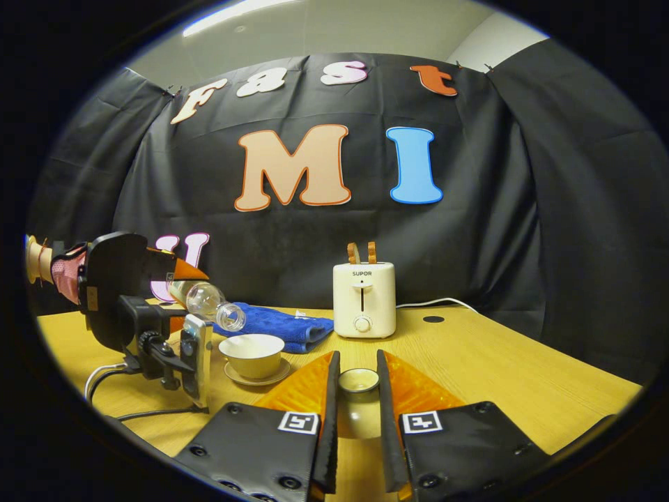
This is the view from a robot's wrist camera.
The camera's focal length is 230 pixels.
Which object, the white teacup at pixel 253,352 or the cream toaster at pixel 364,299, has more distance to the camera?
the cream toaster
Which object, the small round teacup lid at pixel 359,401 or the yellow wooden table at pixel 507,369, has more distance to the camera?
the yellow wooden table
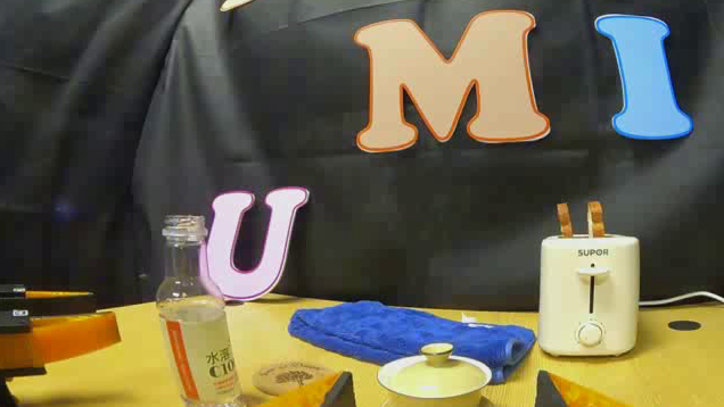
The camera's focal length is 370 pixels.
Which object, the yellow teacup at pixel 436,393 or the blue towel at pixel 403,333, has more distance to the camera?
the blue towel
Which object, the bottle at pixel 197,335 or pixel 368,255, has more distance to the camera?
pixel 368,255
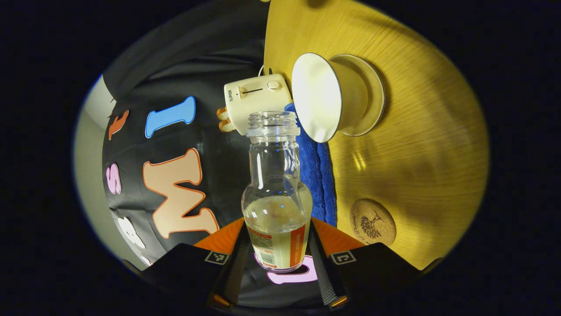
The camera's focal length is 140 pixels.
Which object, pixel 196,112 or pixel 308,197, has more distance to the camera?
pixel 196,112
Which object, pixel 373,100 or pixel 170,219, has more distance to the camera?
pixel 170,219
